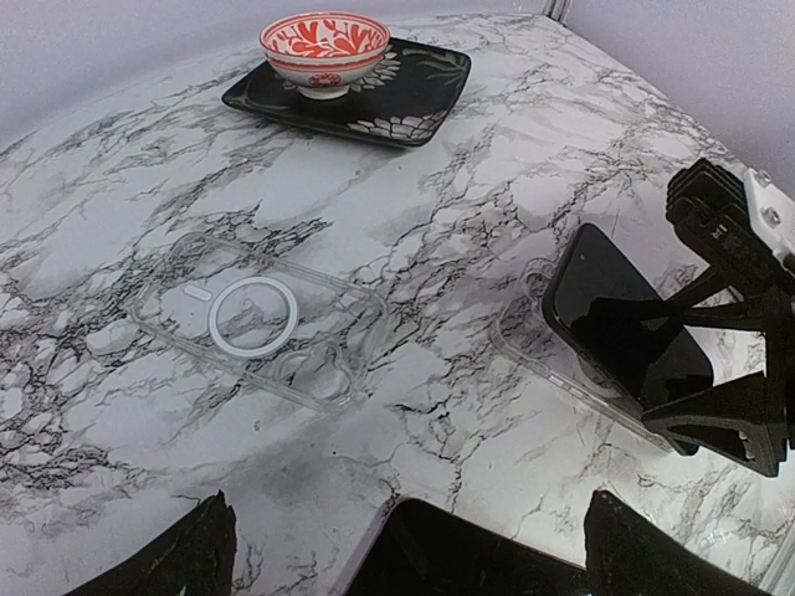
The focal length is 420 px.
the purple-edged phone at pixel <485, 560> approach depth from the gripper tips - 4.5cm
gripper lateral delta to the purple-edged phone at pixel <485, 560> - right 3.7cm
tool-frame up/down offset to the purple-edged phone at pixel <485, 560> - down 9.7cm
